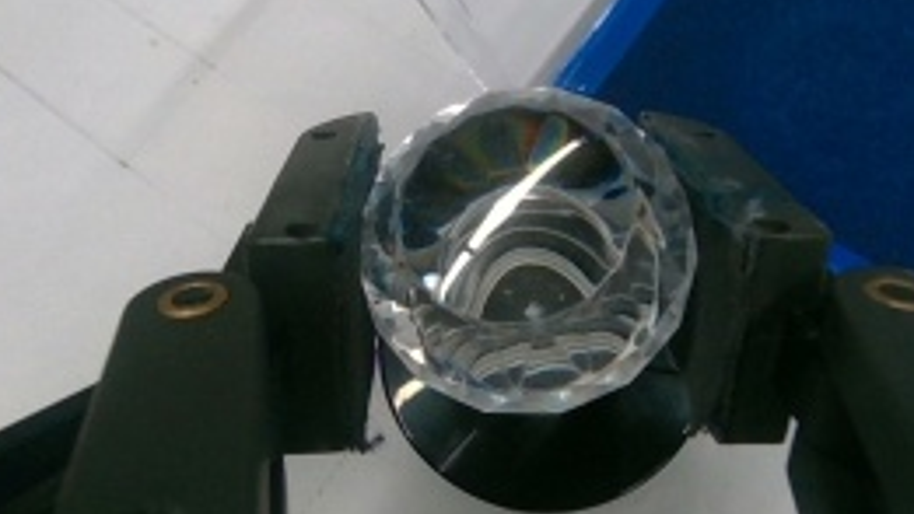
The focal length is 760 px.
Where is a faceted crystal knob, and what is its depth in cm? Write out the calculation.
Location: (492, 169)
Opposite edges: (528, 92), (528, 410)
Size in pixels = 410 - 92 = 318 px
Real size ≈ 4.1 cm
Distance = focal length · real size / size in pixels = 760 · 4.1 / 318 = 9.8 cm
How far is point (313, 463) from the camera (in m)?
0.146
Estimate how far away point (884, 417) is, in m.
0.064
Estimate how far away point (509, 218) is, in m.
0.099
